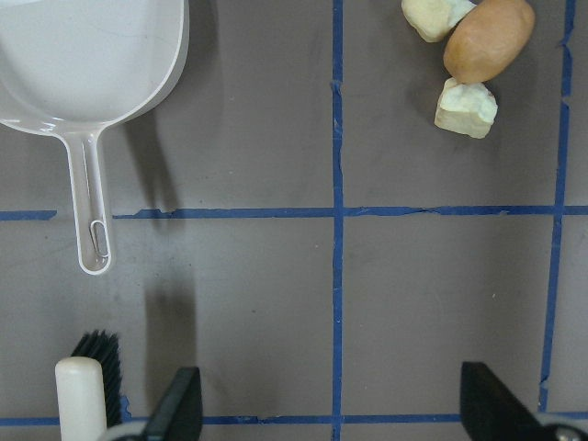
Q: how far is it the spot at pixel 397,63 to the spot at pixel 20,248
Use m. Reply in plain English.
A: The spot at pixel 397,63 and the spot at pixel 20,248 are 0.445 meters apart.
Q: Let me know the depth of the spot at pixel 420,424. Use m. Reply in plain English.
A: Measured from the camera, the spot at pixel 420,424 is 0.494 meters away.
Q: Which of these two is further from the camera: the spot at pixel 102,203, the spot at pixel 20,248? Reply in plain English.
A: Of the spot at pixel 102,203 and the spot at pixel 20,248, the camera is farther from the spot at pixel 20,248.
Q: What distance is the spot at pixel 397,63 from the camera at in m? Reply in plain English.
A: From where the picture was taken, the spot at pixel 397,63 is about 0.435 meters away.
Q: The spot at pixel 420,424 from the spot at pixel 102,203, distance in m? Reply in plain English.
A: Measured point to point, the spot at pixel 420,424 and the spot at pixel 102,203 are 0.419 meters apart.
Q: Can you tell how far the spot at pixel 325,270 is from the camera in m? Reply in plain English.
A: From the lens, the spot at pixel 325,270 is about 0.467 meters away.
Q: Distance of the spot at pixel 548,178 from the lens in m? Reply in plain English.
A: From the lens, the spot at pixel 548,178 is about 0.453 meters away.
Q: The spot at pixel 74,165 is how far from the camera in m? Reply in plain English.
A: From where the picture was taken, the spot at pixel 74,165 is about 0.380 meters away.
